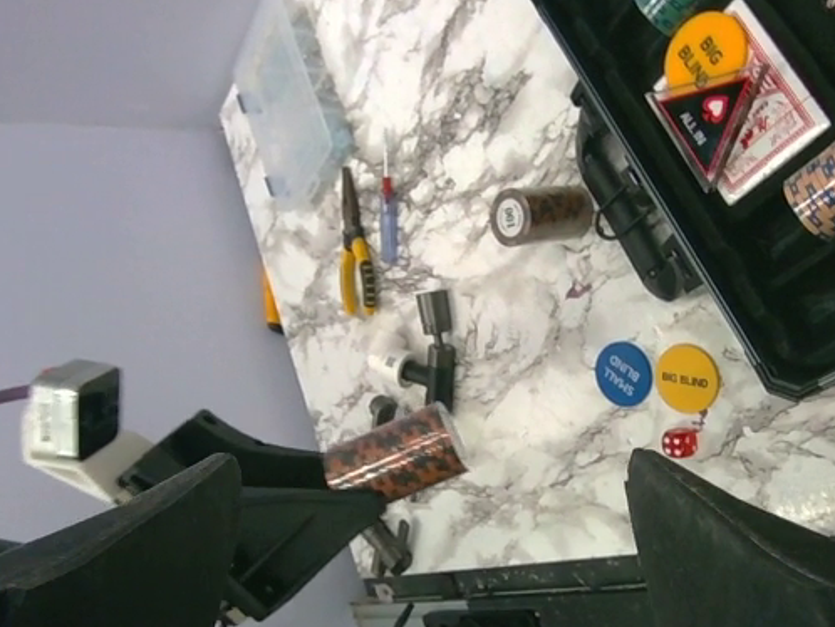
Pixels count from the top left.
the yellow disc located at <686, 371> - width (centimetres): 4.5
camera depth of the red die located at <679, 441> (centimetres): 44.7
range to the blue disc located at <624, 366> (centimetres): 48.4
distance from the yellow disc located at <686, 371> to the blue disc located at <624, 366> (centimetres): 5.1
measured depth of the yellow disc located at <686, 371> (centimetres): 44.6
